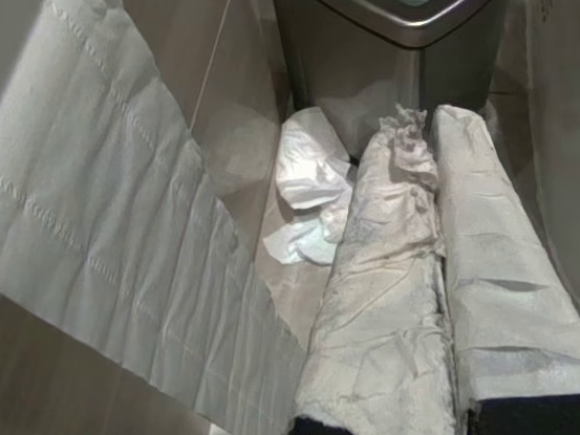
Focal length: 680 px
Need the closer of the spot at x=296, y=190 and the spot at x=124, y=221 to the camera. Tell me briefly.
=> Looks like the spot at x=124, y=221.
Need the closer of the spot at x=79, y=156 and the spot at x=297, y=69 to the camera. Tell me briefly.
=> Looks like the spot at x=79, y=156.
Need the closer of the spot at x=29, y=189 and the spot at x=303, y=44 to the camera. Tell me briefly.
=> Looks like the spot at x=29, y=189.
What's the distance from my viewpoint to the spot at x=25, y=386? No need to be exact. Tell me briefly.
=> It's 402 mm away.
